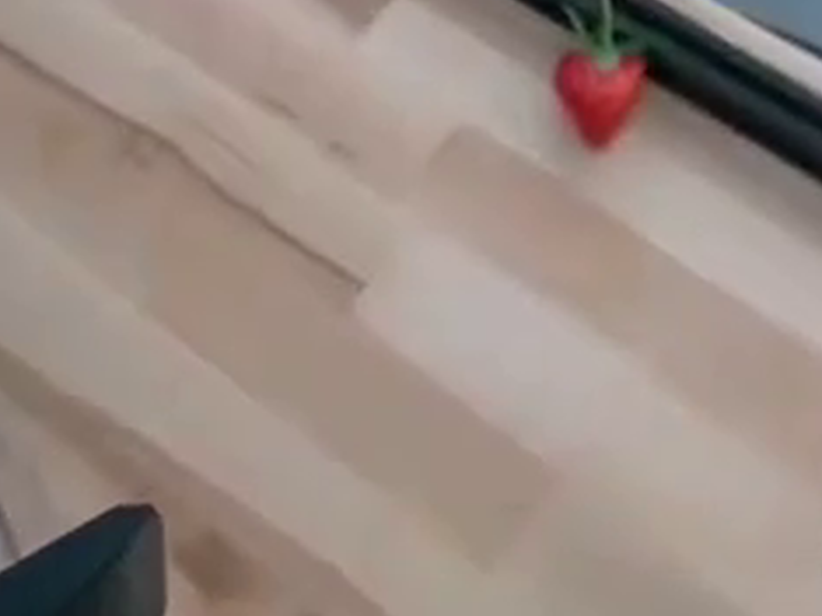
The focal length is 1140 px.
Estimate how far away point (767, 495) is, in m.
0.379
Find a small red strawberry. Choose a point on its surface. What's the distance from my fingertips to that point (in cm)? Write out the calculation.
Where the fingertips would meet: at (539, 557), depth ≈ 10.9 cm
Small red strawberry: at (606, 68), depth ≈ 40.2 cm
Ahead = object depth - fingertip depth = 40.2 - 10.9 = 29.3 cm
Right of the fingertips ≈ 5.2 cm
Down from the fingertips ≈ -12.3 cm
Straight-line distance = √(ahead² + right² + down²) = √(29.3² + 5.2² + (-12.3)²) = 32.2 cm
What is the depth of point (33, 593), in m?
0.084
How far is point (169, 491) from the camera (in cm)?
40.1
